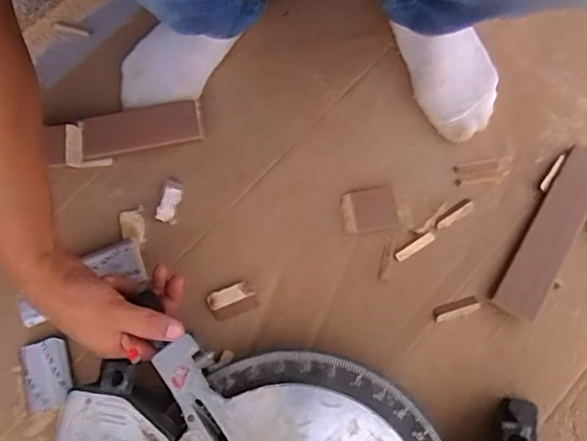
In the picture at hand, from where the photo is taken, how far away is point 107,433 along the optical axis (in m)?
0.47

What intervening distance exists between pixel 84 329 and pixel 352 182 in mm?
319

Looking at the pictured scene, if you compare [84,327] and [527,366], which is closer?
[84,327]

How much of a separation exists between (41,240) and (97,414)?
166 millimetres

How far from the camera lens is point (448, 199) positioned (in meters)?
0.58

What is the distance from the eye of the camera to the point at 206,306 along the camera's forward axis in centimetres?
57.5

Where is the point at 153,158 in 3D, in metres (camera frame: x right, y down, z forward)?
(-0.166, -0.074, 0.622)

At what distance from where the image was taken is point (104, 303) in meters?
0.46

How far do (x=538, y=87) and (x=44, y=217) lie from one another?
21.95 inches

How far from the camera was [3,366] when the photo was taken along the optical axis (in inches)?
22.85

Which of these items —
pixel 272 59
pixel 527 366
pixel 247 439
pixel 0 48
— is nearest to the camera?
pixel 0 48

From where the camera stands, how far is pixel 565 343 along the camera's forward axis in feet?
1.76

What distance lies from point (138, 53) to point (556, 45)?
1.701ft

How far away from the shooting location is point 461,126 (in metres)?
0.59

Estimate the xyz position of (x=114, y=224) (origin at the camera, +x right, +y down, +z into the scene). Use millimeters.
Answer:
(-208, 5, 609)

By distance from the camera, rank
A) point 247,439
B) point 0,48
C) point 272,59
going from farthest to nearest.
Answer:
point 272,59 → point 247,439 → point 0,48

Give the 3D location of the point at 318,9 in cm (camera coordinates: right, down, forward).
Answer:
(3.2, -27.1, 66.2)

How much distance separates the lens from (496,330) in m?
0.55

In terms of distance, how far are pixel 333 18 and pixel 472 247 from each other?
13.34 inches

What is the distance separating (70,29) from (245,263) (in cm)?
38.0

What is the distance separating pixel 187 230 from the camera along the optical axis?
60.3cm

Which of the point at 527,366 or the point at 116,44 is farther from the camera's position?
the point at 116,44

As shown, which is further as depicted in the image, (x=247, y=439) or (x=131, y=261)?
(x=131, y=261)
